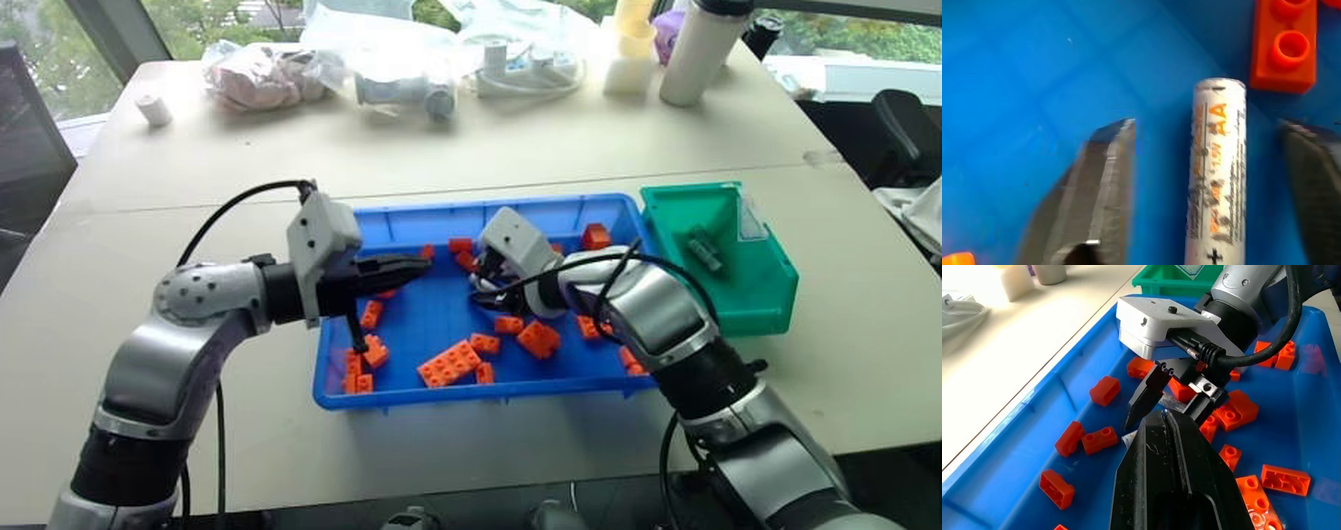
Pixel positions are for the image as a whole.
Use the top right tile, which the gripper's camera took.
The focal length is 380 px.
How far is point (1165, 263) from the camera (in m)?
0.099
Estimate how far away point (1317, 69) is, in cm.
11.6
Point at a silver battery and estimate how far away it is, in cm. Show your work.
Position in the image: (1218, 177)
Endpoints: (1189, 179), (1245, 181)
Span in pixels = √((1245 - 1189)² + (181 - 179)²) = 56 px
Actual span ≈ 1.4 cm
Depth = focal length × actual span / span in pixels = 380 × 1.4 / 56 = 9.5 cm
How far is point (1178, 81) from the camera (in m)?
0.119
